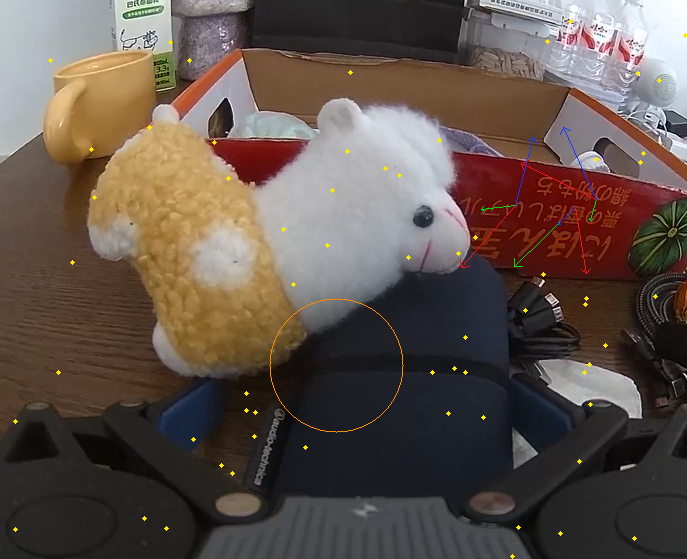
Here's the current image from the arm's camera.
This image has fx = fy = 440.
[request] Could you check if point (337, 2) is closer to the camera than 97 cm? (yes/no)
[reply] yes
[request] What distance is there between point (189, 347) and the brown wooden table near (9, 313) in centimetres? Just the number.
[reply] 13.5
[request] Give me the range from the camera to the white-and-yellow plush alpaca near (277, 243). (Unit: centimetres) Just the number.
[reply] 12.8
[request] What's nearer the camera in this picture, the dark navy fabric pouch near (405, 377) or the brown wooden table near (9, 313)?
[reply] dark navy fabric pouch
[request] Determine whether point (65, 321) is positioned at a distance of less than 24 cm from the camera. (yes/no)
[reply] yes
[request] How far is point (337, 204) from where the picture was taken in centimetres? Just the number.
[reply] 12.4
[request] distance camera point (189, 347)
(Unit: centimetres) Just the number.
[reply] 13.1
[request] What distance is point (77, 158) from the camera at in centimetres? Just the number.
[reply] 28.8
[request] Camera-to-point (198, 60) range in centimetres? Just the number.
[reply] 49.9
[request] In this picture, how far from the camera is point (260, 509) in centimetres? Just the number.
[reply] 5.9
